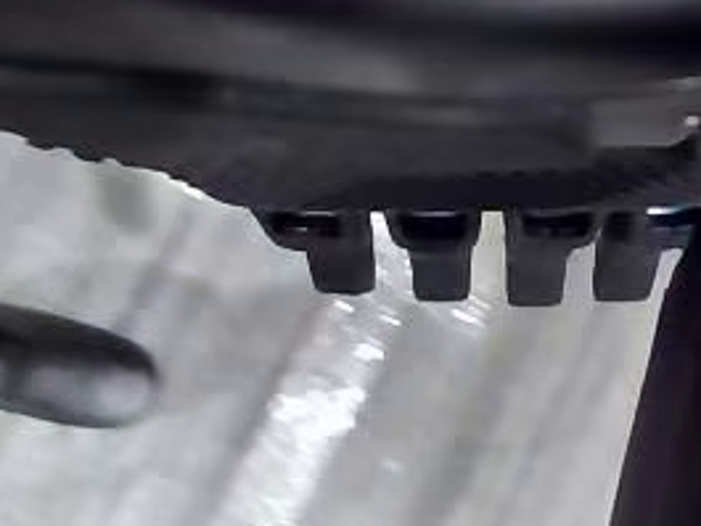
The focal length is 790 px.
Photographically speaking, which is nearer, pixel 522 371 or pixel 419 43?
pixel 419 43

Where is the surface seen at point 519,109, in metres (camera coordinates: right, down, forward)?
(0.012, -0.011, 0.055)

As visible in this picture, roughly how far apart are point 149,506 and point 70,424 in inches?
3.24

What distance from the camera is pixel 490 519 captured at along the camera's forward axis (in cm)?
63.2

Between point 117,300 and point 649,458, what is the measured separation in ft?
1.93

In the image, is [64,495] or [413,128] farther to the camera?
[64,495]

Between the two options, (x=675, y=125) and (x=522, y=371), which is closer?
(x=675, y=125)

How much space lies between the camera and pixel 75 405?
0.58 meters

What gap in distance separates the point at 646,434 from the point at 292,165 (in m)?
0.04

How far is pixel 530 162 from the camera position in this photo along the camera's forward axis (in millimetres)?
71

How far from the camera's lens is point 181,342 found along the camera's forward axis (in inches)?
24.27

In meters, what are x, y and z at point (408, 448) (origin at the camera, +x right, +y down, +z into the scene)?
(0.046, 0.149, 0.626)

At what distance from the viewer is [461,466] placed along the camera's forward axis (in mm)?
630

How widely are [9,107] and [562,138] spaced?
0.135ft

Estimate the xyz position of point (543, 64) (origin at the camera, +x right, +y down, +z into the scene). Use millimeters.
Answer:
(12, -12, 49)

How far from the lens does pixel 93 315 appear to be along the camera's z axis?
2.017ft

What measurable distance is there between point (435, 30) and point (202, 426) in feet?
1.95

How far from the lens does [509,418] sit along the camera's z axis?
63.5 cm

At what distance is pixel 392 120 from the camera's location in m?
0.06

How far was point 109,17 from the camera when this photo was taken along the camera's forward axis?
52 millimetres

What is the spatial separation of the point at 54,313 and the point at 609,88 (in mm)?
610
